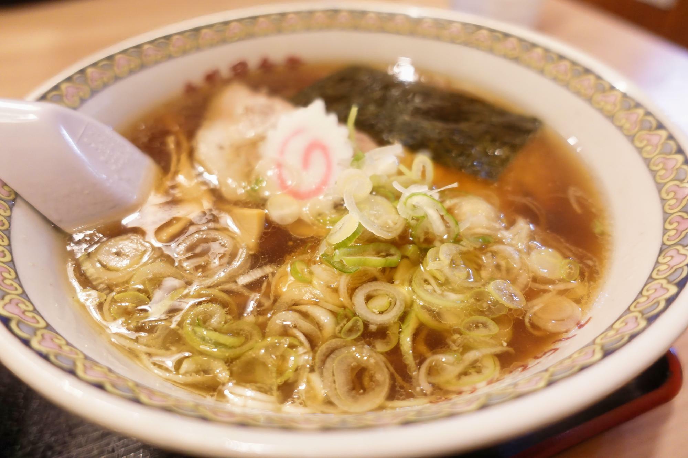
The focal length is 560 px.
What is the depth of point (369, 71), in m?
0.23
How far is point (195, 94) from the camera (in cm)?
22.3
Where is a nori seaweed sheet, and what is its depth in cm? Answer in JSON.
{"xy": [426, 120], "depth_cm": 21.3}
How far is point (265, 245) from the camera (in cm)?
16.8
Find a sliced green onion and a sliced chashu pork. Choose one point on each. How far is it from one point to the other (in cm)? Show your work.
Sliced green onion: at (218, 339), depth: about 13.8 cm
Sliced chashu pork: at (240, 135), depth: about 20.6 cm
Difference across the image: about 6.2 cm
Depth difference = 20.6 - 13.8 = 6.8 cm
Distance = sqrt(difference across the image^2 + depth difference^2) = sqrt(6.2^2 + 6.8^2) = 9.2 cm
